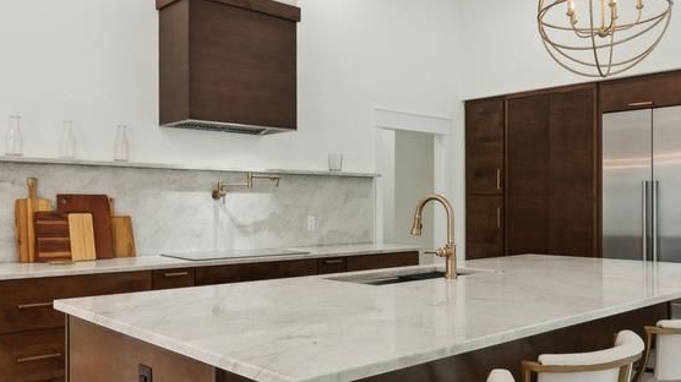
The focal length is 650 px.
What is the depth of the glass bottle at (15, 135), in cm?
370.6
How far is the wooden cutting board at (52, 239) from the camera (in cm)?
378.9
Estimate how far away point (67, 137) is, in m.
3.941
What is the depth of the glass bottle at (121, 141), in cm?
417.2
